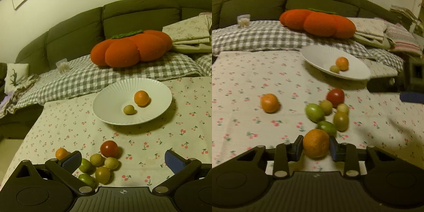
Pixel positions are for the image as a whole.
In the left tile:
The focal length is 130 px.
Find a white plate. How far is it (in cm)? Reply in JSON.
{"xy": [109, 97], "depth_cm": 39.1}
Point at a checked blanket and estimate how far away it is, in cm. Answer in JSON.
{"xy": [89, 78], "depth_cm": 50.0}
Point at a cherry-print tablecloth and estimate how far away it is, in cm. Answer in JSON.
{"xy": [210, 130], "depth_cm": 24.5}
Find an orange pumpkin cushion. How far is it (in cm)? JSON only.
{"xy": [132, 48], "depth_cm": 40.8}
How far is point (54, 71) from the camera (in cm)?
88.9
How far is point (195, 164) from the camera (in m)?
0.08
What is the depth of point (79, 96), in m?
0.51
